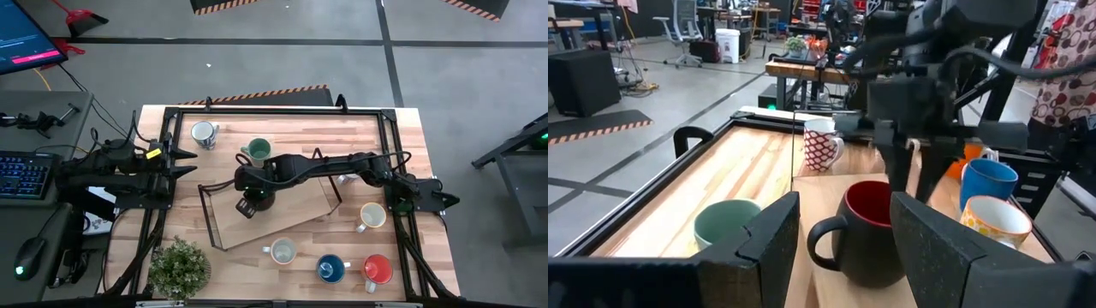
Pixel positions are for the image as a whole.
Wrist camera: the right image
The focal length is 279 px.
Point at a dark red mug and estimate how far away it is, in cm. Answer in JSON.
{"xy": [869, 225], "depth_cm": 28.7}
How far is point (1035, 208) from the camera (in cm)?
82.6
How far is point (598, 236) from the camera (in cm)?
41.7
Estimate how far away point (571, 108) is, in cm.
286.6
